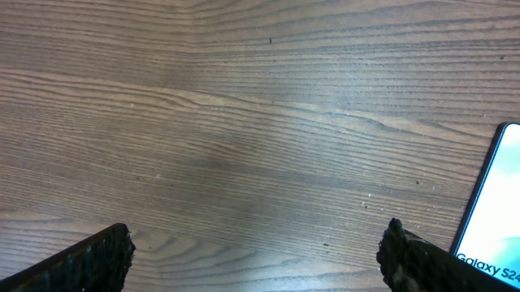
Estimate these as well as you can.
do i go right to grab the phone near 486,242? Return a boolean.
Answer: True
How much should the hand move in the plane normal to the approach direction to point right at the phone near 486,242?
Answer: Right by 22.8 cm / down by 13.1 cm
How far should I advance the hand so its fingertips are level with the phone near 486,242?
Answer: 12.3 cm
